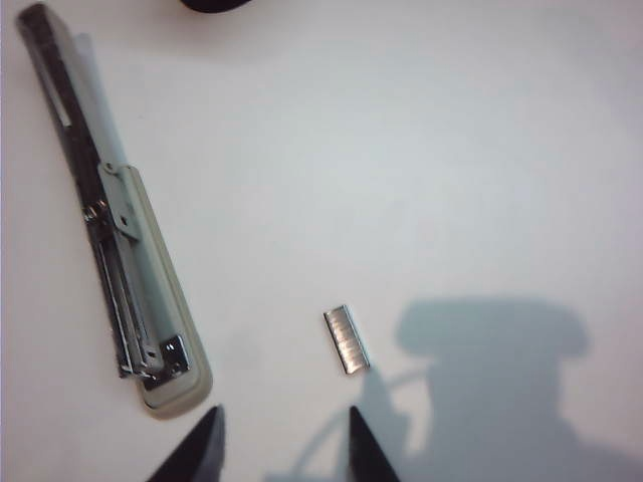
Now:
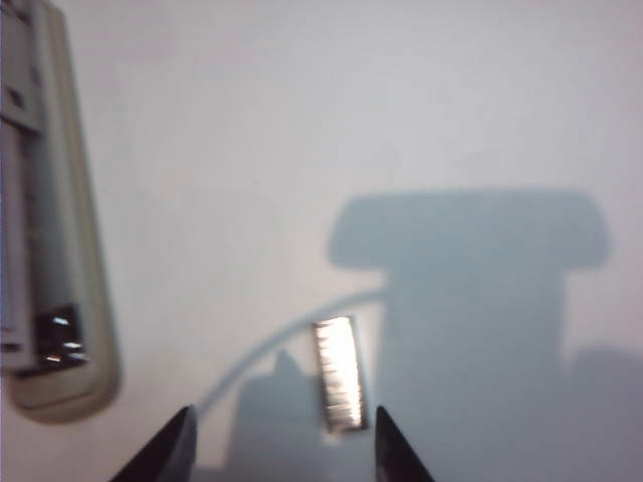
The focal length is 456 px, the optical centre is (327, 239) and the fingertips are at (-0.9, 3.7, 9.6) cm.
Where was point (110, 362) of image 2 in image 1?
[204, 364]
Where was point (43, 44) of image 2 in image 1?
[131, 190]
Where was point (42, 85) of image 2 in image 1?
[135, 213]
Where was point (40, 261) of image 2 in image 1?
[153, 312]
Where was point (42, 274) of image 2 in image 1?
[155, 322]
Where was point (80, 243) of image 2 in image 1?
[174, 299]
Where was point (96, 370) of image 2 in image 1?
[197, 370]
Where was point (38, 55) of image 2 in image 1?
[129, 197]
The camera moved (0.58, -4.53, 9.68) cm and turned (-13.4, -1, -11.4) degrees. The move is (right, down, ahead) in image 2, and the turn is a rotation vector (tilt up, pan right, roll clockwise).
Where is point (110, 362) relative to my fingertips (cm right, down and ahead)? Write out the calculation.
Same point in image 1: (204, 364)
Lens distortion: small
With the camera's turn undone = (204, 364) rotated by (13.4, 1, 11.4) degrees = (205, 230)
Disparity in y = 230 - 362 = -132 px
Pixels from centre = 230 - 239 = -9 px
Depth = (focal length · move down - pixels from centre · move ahead) / disparity = (456 · (-4.53) - (-9) · 9.68) / (-132) = (-2065.68 - (-87.12)) / (-132) = -1978.56 / (-132) = 15.0 cm
Right of the camera = (x - centre x) · depth / focal length = (110 - 327) · 15.0 / 456 = -7.1 cm
Down from the camera = (y - centre y) · depth / focal length = (362 - 239) · 15.0 / 456 = 4.0 cm
Offset = (right, down, depth) - fingertips = (-7.1, 4.0, 15.0) - (-0.9, 3.7, 9.6) = (-6.2, 0.3, 5.4) cm
Between the fingers? no
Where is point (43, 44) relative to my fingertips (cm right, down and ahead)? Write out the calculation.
Same point in image 1: (131, 190)
Lens distortion: small
With the camera's turn undone = (131, 190) rotated by (13.4, 1, 11.4) degrees = (153, 38)
Disparity in x = 153 - 43 = 110 px
Pixels from centre = 153 - 327 = -174 px
Depth = (focal length · move right - pixels from centre · move ahead) / disparity = (456 · 0.58 - (-174) · 9.68) / 110 = (264.48 - (-1684.32)) / 110 = 1948.8 / 110 = 17.7 cm
Right of the camera = (x - centre x) · depth / focal length = (43 - 327) · 17.7 / 456 = -11.0 cm
Down from the camera = (y - centre y) · depth / focal length = (44 - 239) · 17.7 / 456 = -7.6 cm
Offset = (right, down, depth) - fingertips = (-11.0, -7.6, 17.7) - (-0.9, 3.7, 9.6) = (-10.1, -11.3, 8.1) cm
Between the fingers? no
